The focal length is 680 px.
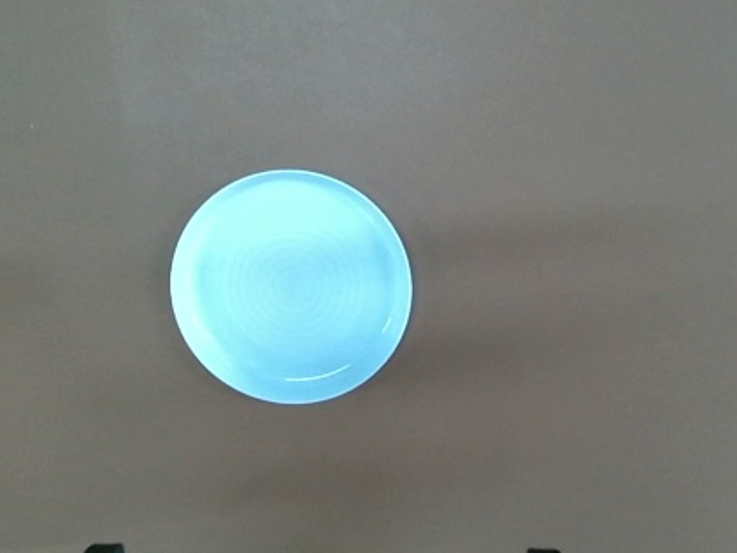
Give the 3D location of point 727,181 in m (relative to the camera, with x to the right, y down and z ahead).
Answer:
(0.278, -0.073, 0.525)

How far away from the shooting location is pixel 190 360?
552 millimetres

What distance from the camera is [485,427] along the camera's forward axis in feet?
1.86

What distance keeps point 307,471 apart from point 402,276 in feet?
0.62

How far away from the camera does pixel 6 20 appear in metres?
0.50

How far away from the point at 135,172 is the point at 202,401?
0.622ft

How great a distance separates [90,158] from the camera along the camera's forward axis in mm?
518

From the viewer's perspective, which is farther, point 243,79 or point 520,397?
point 520,397

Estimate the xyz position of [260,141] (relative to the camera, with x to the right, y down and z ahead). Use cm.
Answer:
(-8.1, -10.1, 51.6)

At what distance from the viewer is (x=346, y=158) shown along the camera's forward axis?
1.703 ft

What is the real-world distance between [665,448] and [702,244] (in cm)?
17.7

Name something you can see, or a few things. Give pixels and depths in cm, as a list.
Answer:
- blue plate [290, 287]: 53.6 cm

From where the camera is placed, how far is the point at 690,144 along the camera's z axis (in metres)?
0.52

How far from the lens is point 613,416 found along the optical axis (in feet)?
1.85

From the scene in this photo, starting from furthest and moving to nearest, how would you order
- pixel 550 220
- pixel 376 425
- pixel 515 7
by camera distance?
pixel 376 425 → pixel 550 220 → pixel 515 7

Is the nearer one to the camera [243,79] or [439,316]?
[243,79]

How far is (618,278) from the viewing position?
54.0 centimetres

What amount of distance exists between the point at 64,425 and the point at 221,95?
302mm
